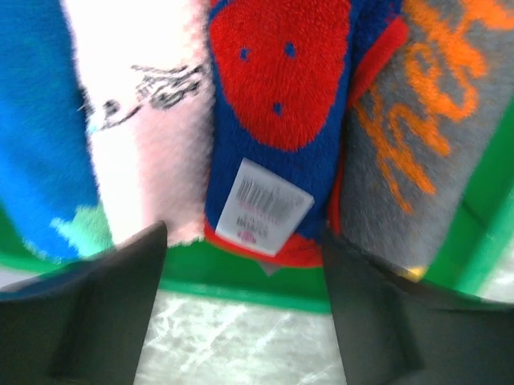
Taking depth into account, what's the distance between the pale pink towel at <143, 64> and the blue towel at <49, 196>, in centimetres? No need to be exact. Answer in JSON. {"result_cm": 7}
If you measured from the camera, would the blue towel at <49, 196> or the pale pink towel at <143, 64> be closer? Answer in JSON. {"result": "pale pink towel"}
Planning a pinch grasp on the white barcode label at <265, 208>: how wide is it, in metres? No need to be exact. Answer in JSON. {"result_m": 0.03}
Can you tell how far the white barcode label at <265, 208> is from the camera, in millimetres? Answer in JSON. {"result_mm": 133}
